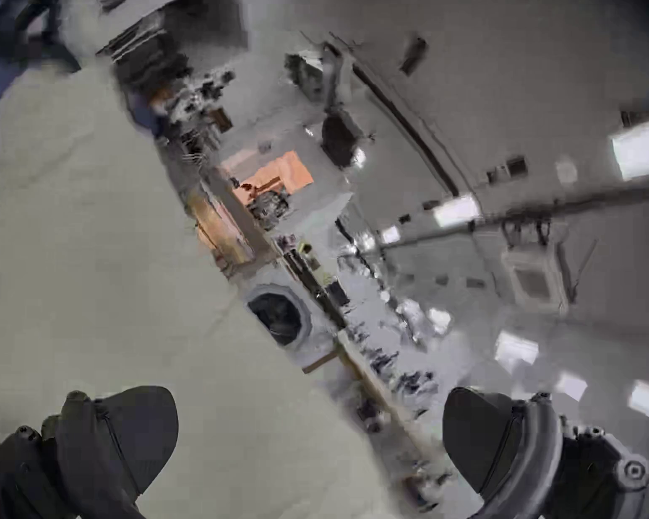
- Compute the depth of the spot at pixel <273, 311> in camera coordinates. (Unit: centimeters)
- 141.7 centimeters.
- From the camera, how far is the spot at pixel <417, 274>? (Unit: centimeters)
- 914.2 centimeters.
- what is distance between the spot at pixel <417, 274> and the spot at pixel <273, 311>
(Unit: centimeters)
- 873.3 centimeters.
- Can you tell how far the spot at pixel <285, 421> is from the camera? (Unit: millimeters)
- 485 millimeters.
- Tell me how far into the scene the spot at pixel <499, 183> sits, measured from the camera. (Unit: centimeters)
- 396.6 centimeters.
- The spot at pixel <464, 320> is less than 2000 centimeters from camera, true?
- Yes.
